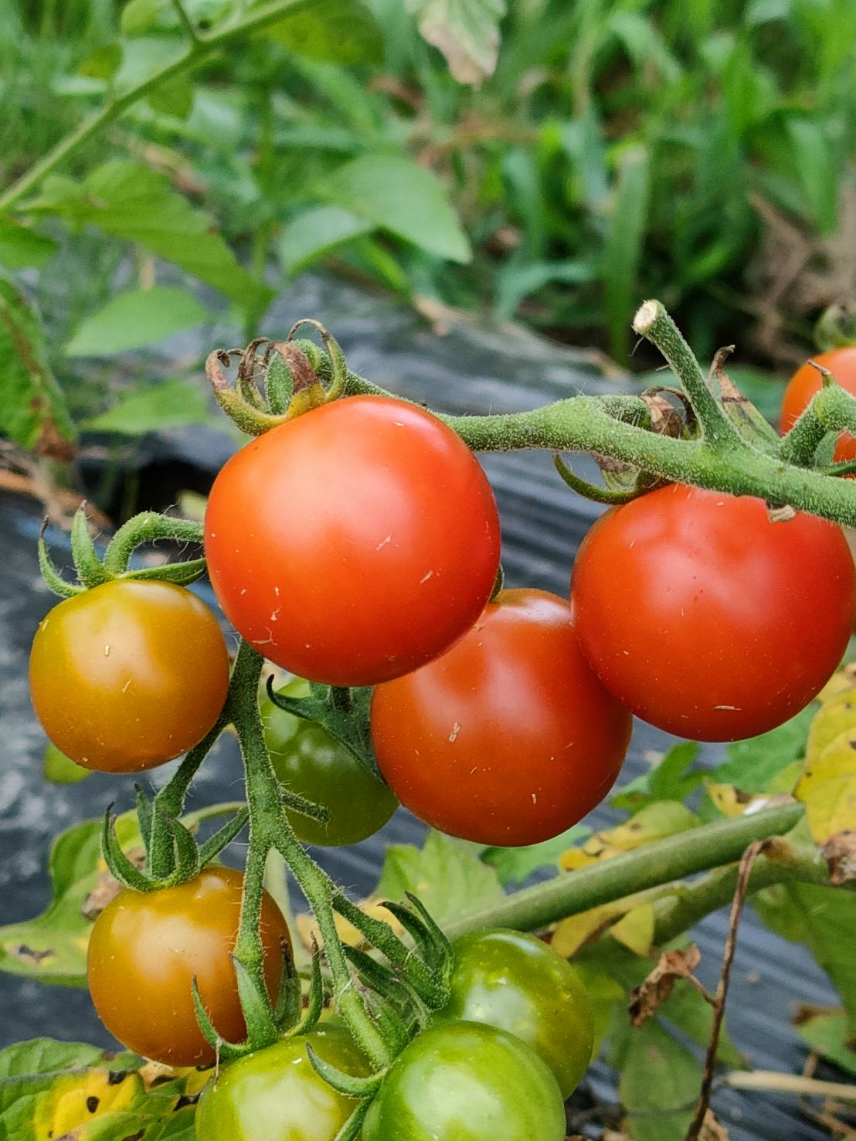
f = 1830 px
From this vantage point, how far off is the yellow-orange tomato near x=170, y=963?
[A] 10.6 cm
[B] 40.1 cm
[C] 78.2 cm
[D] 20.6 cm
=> D
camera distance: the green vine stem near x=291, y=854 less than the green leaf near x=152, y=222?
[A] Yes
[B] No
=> A
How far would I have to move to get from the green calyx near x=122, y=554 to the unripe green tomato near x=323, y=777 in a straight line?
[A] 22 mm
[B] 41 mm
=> B
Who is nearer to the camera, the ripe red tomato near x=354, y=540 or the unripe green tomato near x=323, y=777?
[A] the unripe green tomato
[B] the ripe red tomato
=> B
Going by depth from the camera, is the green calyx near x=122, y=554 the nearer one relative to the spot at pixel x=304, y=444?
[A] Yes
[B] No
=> B
